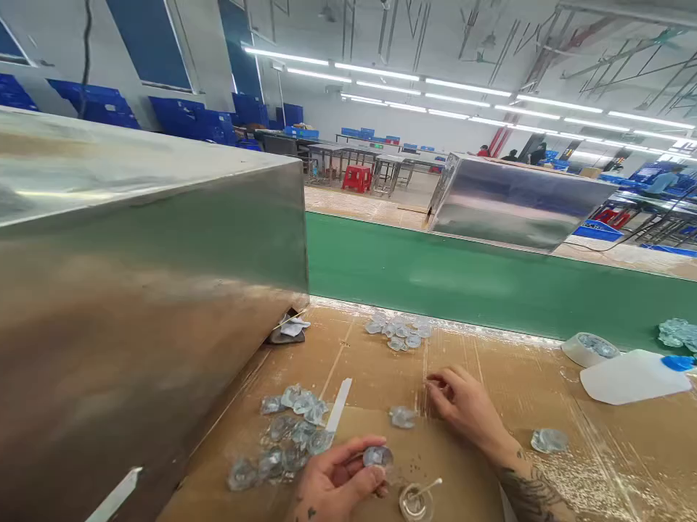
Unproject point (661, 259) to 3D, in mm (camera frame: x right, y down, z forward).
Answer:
(1845, -14, 1039)

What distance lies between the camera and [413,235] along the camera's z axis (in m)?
1.04

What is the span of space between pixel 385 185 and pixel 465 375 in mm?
4108

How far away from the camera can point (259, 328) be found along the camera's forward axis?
36.2 cm

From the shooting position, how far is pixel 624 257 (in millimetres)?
1003

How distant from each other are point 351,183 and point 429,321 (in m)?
3.75

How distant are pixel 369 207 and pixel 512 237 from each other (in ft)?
2.40

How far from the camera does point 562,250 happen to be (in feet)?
3.11

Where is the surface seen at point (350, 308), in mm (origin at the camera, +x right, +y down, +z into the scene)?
(9, 150, 551)

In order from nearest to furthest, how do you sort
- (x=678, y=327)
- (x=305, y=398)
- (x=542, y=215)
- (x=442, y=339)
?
(x=305, y=398)
(x=442, y=339)
(x=678, y=327)
(x=542, y=215)

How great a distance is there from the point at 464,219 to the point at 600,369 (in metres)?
0.84

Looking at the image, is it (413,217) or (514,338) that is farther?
(413,217)

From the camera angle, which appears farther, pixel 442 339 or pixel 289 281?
pixel 442 339

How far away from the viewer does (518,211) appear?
2.908 feet

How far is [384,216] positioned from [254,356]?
2.947ft

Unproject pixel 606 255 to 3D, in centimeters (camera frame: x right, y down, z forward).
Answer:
(136.3, -3.7, 98.5)

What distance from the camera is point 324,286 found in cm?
119.4

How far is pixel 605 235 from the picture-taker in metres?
1.85

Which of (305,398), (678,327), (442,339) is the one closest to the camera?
(305,398)

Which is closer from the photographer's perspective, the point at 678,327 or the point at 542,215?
the point at 678,327

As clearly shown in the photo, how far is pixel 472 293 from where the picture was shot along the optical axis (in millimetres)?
1041

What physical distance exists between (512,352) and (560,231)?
89.0 cm

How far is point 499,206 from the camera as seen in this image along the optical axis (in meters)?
0.91
